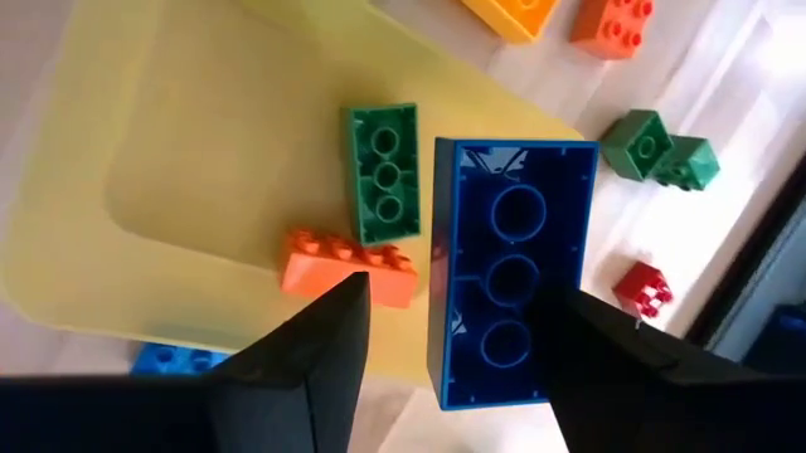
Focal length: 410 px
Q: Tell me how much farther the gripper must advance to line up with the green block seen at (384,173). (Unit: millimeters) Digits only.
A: 95
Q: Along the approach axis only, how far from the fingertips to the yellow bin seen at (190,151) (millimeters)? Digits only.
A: 82
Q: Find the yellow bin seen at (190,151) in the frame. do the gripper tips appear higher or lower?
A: lower
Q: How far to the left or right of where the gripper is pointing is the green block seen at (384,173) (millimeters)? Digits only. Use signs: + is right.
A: -19
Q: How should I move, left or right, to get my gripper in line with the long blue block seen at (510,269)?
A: right
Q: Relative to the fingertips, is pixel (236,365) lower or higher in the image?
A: lower
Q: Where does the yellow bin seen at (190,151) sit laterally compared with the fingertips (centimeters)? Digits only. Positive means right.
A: -10.3
